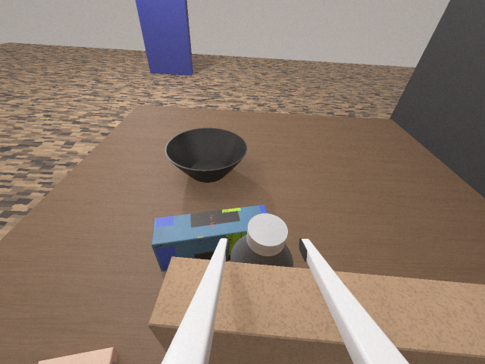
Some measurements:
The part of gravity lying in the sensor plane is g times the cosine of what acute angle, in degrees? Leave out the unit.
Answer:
40
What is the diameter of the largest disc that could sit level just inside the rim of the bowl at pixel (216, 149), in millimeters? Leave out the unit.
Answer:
141
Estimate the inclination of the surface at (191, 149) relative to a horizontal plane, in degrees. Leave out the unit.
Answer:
55
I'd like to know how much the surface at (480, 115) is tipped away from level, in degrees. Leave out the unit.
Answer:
90
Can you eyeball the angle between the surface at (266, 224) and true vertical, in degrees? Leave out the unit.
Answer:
90
